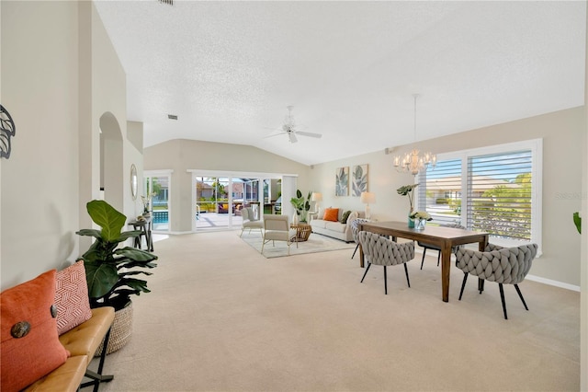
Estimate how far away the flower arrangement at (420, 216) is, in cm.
363.0
